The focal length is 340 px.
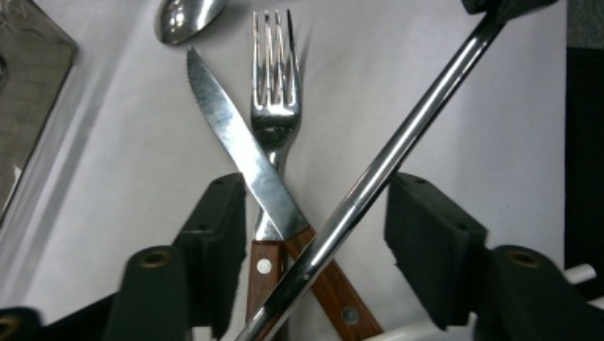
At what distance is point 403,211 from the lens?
0.090 meters

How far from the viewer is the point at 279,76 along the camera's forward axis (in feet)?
0.552

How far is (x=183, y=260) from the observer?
0.215 ft

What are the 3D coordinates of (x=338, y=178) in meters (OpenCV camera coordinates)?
(0.016, 0.004, 0.153)

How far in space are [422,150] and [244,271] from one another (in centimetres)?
9.4

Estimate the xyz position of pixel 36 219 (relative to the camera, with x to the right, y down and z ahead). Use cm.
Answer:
(-12.7, 2.3, 15.7)

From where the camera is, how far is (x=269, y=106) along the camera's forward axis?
0.163 metres

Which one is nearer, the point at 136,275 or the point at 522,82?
the point at 136,275

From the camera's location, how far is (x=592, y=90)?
0.519 ft

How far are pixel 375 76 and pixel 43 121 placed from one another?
0.168 meters

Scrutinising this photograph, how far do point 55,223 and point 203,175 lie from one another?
7.4cm

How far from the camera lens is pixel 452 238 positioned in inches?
2.77

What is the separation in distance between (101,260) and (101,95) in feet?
0.281

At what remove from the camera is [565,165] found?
14.8cm

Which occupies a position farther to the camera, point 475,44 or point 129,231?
point 129,231

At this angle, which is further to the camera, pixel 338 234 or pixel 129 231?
pixel 129 231

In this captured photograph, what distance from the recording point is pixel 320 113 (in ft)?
0.536

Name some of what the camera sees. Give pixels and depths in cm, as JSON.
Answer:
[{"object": "fork", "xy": [274, 104], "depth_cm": 16.3}, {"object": "spoon", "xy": [184, 13], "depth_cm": 18.1}, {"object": "knife", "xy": [243, 151], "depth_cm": 15.2}]
